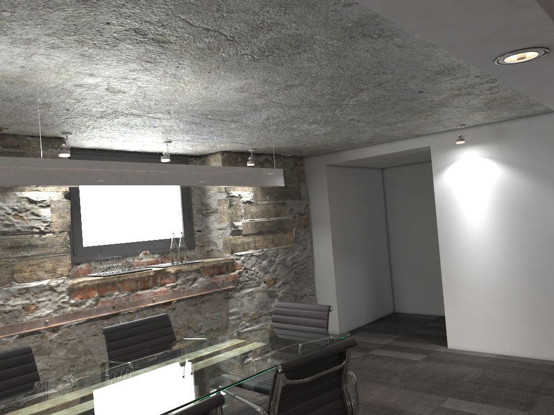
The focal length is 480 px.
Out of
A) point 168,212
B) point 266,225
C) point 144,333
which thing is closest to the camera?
point 144,333

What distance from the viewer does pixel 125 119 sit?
10.4 ft

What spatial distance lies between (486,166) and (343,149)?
5.12 feet

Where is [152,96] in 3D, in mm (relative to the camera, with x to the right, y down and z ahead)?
(-690, -618, 2666)

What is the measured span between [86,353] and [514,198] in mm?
3833

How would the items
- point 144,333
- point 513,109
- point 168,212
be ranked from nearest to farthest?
1. point 144,333
2. point 513,109
3. point 168,212

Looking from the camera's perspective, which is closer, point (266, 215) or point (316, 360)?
point (316, 360)

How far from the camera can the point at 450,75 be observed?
2.73 meters

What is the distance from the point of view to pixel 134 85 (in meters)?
2.44

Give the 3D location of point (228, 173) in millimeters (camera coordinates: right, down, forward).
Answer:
(-279, -198, 2764)

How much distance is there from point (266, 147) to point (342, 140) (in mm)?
766

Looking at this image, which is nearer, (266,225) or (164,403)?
(164,403)

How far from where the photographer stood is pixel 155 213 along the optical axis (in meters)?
4.63

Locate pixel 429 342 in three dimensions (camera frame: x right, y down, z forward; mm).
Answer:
(1594, 1419, 5022)

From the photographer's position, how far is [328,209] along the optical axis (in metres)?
5.67

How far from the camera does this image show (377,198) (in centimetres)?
655

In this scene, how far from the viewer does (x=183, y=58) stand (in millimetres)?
2108

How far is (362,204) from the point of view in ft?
20.5

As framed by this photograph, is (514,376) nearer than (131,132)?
No

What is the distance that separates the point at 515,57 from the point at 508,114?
7.39ft

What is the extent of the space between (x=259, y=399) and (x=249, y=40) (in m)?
2.88

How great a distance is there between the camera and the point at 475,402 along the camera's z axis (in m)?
3.42

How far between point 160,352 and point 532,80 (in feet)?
8.08
